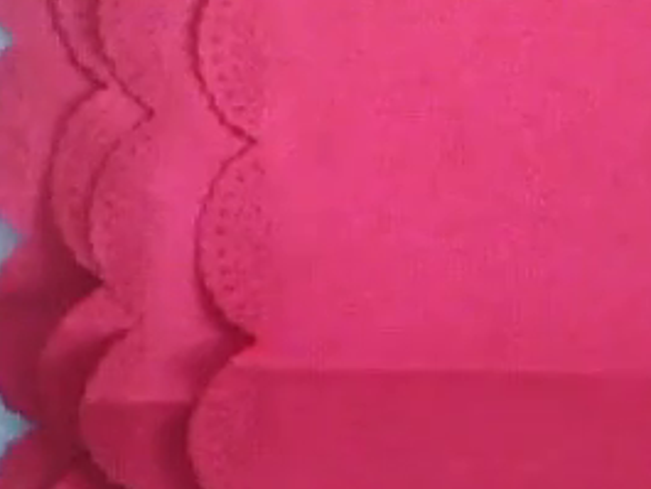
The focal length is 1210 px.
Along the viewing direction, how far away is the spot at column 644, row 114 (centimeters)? ~23.0 cm.
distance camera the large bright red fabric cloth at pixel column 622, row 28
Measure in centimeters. ~22.7 cm.
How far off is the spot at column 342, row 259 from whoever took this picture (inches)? ~8.9 in.
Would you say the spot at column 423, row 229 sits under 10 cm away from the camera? No.
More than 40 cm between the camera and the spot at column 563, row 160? No.
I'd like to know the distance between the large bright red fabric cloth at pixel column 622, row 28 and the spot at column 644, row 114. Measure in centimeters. ~1.7 cm.
